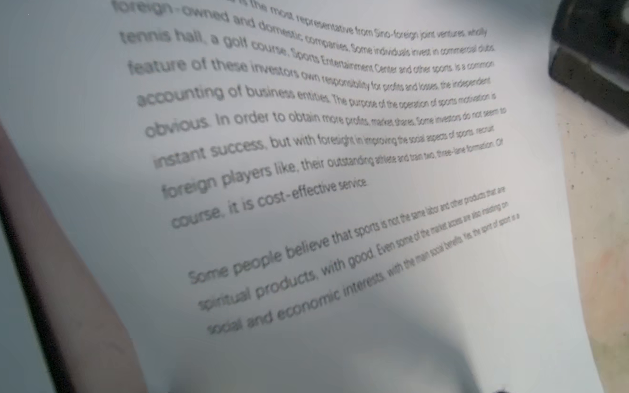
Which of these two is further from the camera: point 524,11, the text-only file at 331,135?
point 524,11
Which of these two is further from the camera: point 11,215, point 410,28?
point 410,28
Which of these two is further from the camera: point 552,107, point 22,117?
point 552,107
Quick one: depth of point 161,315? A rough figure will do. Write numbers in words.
ninety-three millimetres
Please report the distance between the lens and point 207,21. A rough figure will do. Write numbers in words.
one hundred one millimetres
